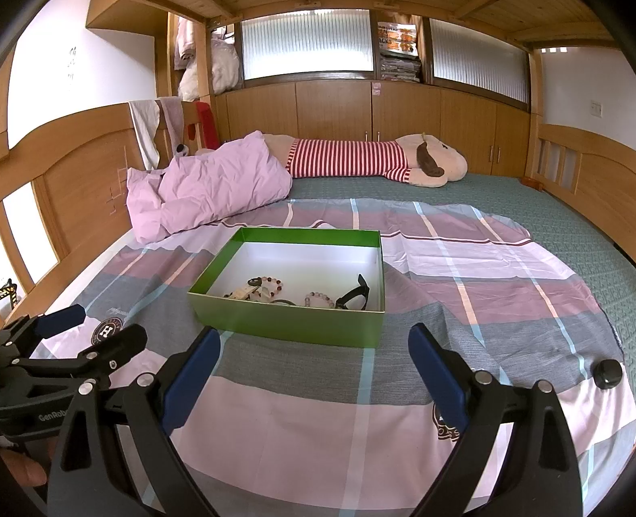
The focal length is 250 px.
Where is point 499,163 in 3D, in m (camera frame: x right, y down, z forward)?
(1.084, -0.567, 1.103)

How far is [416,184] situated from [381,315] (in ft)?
2.582

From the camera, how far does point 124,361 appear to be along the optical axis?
0.097 metres

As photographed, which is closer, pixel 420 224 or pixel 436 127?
pixel 420 224

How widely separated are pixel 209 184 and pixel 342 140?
77.8 cm

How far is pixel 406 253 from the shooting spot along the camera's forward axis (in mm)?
500

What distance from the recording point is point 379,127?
111.3cm

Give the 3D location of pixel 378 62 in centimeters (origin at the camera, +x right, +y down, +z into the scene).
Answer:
(32.2, -103.1, 97.9)

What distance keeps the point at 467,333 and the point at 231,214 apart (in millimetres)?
663

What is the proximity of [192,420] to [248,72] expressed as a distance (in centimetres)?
148.6

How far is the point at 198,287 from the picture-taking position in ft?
1.128

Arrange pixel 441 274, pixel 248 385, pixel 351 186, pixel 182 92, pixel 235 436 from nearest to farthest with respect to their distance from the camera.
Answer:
pixel 235 436
pixel 248 385
pixel 441 274
pixel 351 186
pixel 182 92

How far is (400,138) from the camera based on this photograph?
3.398ft

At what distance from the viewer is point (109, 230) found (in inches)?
21.65

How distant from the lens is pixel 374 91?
101.4 centimetres

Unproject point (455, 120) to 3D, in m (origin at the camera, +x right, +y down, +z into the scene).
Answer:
(0.738, -0.737, 1.030)

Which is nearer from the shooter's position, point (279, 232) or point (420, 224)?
point (279, 232)

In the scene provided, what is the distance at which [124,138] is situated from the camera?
0.553m

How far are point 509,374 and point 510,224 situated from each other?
0.534 m

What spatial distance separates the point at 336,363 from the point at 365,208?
494 millimetres

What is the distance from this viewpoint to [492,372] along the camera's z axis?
23.1 cm

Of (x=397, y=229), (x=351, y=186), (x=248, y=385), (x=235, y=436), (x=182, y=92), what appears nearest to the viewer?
(x=235, y=436)

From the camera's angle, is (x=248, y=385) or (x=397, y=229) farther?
(x=397, y=229)
